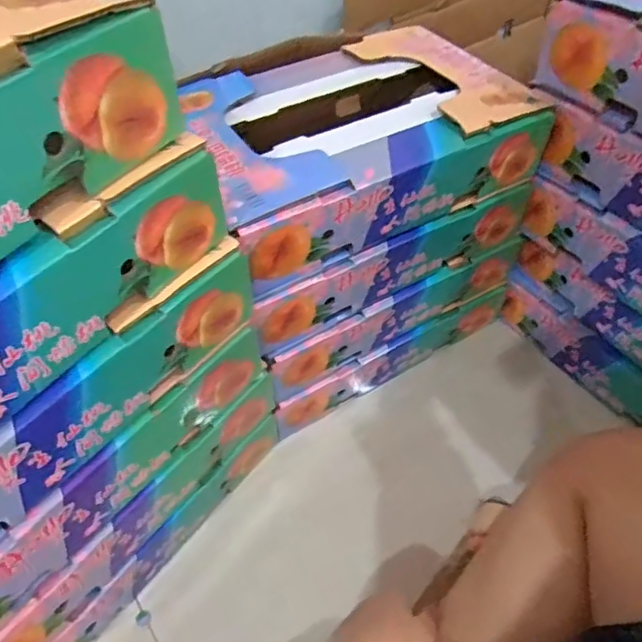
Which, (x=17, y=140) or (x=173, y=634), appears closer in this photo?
(x=17, y=140)

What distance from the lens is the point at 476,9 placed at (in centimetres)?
104.5

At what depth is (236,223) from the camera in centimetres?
49.8

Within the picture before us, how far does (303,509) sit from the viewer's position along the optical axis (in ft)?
2.403

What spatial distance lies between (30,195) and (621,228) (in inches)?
23.58

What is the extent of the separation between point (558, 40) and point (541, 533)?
0.494m

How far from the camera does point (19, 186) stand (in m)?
0.315

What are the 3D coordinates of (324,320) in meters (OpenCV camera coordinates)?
(0.004, -0.001, 0.655)

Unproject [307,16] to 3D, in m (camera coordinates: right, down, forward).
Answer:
(-0.047, -1.053, 1.946)

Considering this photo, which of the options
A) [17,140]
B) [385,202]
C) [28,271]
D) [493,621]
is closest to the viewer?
[17,140]

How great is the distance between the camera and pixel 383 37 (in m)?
0.730

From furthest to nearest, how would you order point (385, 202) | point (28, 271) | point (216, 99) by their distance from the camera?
point (216, 99) → point (385, 202) → point (28, 271)

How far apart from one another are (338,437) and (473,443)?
0.611 ft

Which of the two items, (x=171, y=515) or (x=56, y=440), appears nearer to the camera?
(x=56, y=440)

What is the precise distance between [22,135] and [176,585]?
1.762 ft

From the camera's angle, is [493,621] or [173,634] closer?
[493,621]

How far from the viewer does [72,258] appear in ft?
1.172

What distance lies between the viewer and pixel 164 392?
1.626 ft

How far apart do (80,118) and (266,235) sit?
210 millimetres

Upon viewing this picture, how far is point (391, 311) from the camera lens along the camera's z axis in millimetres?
713

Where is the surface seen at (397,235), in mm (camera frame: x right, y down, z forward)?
(85, -95, 624)

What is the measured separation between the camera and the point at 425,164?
565mm

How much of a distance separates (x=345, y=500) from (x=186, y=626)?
24.0 centimetres
